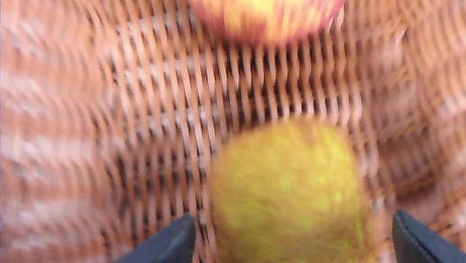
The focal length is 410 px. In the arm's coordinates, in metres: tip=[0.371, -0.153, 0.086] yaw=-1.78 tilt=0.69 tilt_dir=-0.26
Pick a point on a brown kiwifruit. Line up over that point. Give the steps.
Brown kiwifruit: at (293, 225)
Where the gripper would land: (298, 224)
Offset right in the picture ≈ -0.002 m
Offset up in the picture ≈ 0.000 m
Picture right, in the arm's axes = (cos(yaw), sin(yaw)) = (cos(-1.78), sin(-1.78)) = (-0.208, -0.978)
Picture up, in the arm's axes = (-sin(yaw), cos(yaw)) = (0.978, -0.208)
Move = offset right · picture right + offset up · picture up = -0.002 · (-0.208, -0.978) + 0.000 · (0.978, -0.208) = (0.000, 0.002) m
New position = tip + move = (0.371, -0.153) + (0.000, 0.002) = (0.371, -0.151) m
Length of the move = √(0.000² + 0.002²) = 0.002 m
Already lined up (within 0.02 m)? 0.002 < 0.02, so yes
